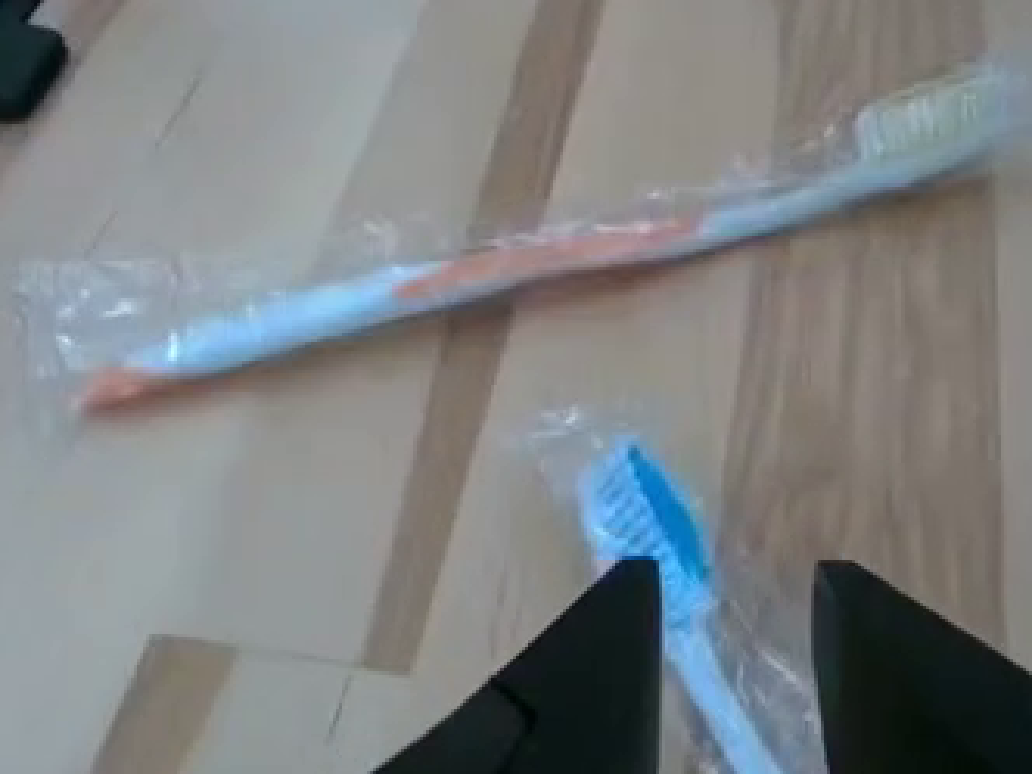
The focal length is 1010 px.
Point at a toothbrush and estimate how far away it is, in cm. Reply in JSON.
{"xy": [927, 129], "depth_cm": 20.5}
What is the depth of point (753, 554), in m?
0.164
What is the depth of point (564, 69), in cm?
22.9
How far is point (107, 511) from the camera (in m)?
0.173
